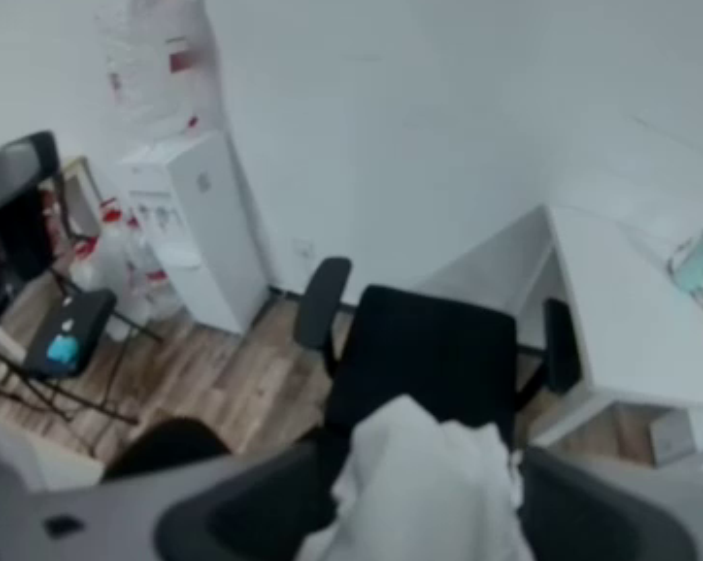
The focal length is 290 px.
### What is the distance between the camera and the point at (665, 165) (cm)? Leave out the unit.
50.0

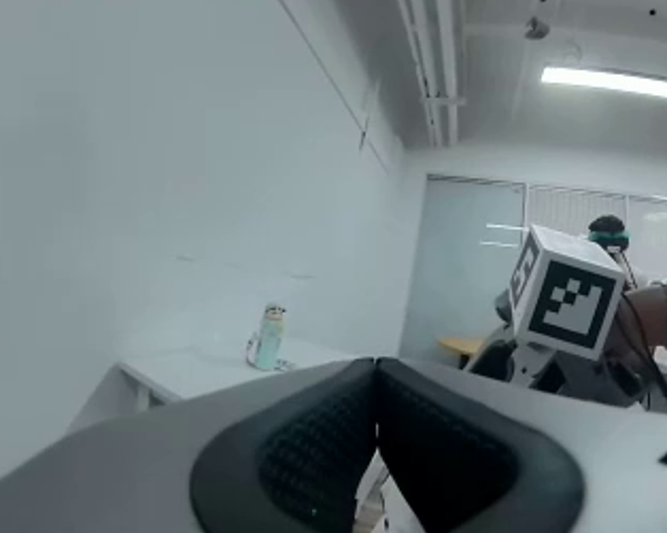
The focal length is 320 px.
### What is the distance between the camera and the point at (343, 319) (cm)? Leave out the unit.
234.4

